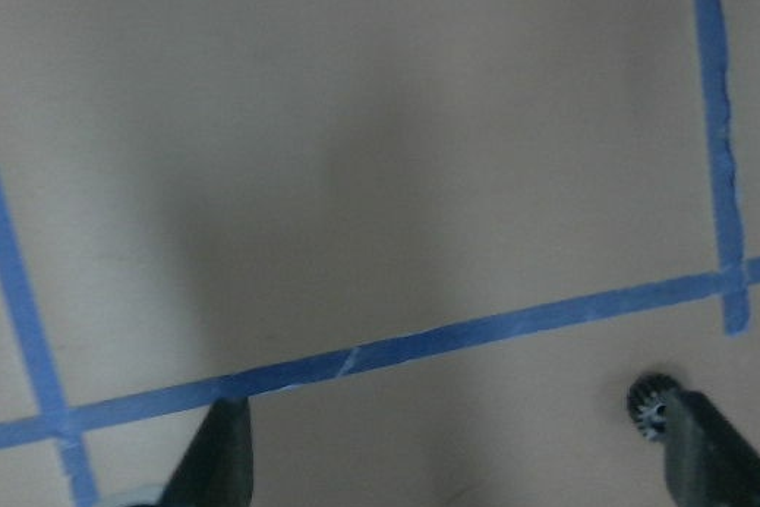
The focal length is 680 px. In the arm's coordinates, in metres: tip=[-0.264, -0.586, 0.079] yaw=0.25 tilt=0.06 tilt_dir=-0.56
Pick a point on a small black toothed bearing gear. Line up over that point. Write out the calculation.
Small black toothed bearing gear: at (649, 390)
Going straight down, the gripper lands at: (428, 294)
Offset right in the picture ≈ 0.080 m
Offset up in the picture ≈ -0.039 m
Picture right, in the arm's axes = (cos(yaw), sin(yaw)) = (cos(0.25), sin(0.25)) = (0.969, 0.247)
Picture up, in the arm's axes = (-sin(yaw), cos(yaw)) = (-0.247, 0.969)
Move = offset right × picture right + offset up × picture up = 0.080 × (0.969, 0.247) + (-0.039) × (-0.247, 0.969) = (0.087, -0.018) m
Target = tip + move = (-0.264, -0.586) + (0.087, -0.018) = (-0.177, -0.604) m
Distance to move = √(0.087² + (-0.018)²) = 0.089 m
Lined up before moving (within 0.02 m)? 0.089 ≥ 0.02, so no
